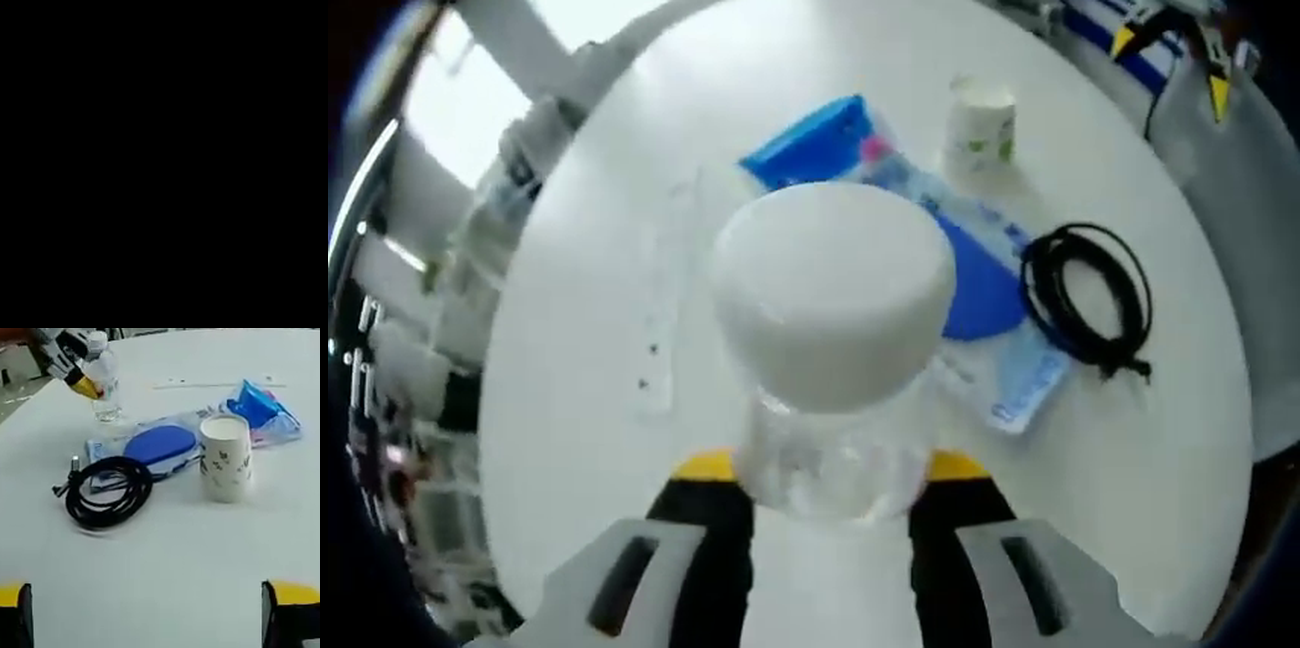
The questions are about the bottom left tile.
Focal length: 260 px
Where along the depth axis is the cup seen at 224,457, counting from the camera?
259 millimetres
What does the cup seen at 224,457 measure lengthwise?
98 millimetres
